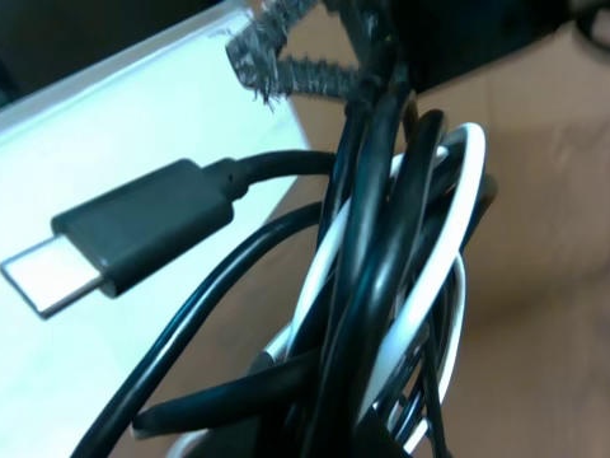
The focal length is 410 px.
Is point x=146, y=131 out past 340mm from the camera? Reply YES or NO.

YES.

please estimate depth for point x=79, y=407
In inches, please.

Roughly 19.6in from the viewpoint.

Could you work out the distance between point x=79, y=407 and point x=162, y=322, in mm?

roughly 152mm

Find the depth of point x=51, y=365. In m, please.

It's roughly 0.471m from the lens.

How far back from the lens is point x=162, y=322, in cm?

60.9cm.

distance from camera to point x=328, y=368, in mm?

Roughly 71mm from the viewpoint.

